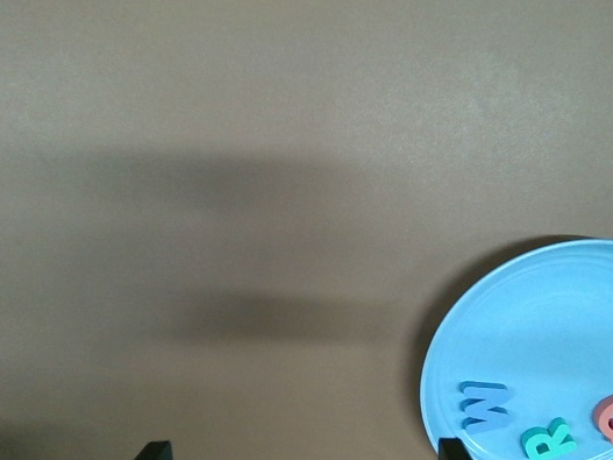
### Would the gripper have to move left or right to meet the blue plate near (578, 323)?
right

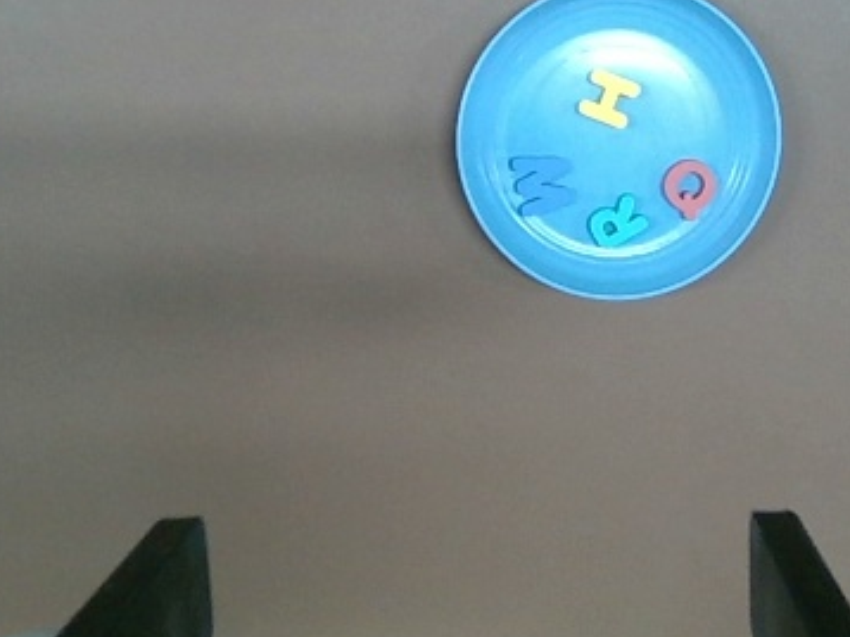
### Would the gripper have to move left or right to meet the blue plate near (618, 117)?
right

